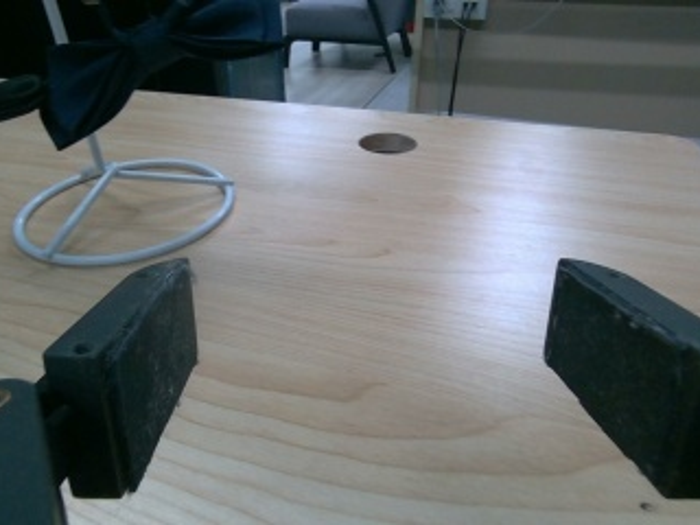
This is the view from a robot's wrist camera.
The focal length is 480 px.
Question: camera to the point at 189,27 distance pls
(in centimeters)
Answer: Approximately 20.5 centimeters.

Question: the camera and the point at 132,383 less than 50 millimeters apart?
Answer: No.

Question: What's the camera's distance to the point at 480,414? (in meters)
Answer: Approximately 0.183 meters.

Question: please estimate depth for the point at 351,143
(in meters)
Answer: Approximately 0.405 meters.

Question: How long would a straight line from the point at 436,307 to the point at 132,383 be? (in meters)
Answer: Approximately 0.179 meters.

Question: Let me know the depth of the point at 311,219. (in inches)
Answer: Approximately 11.8 inches.

